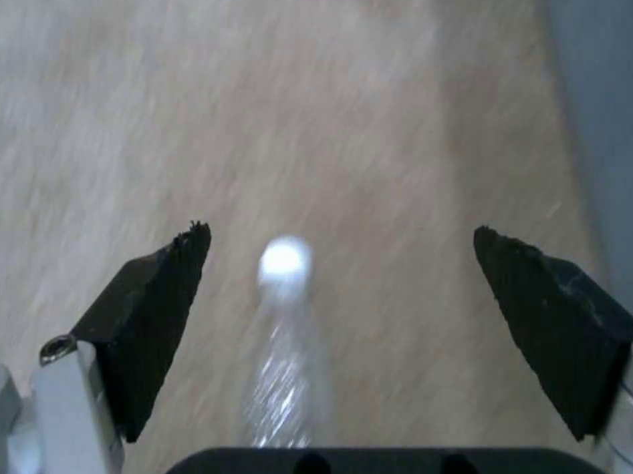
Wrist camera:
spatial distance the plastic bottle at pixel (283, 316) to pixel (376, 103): 17.8 centimetres
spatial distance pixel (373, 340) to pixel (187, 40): 27.3 centimetres
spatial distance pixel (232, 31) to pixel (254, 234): 17.1 centimetres
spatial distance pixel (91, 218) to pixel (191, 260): 19.9 centimetres
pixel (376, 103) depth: 31.2 centimetres
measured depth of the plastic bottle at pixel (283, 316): 23.9 centimetres
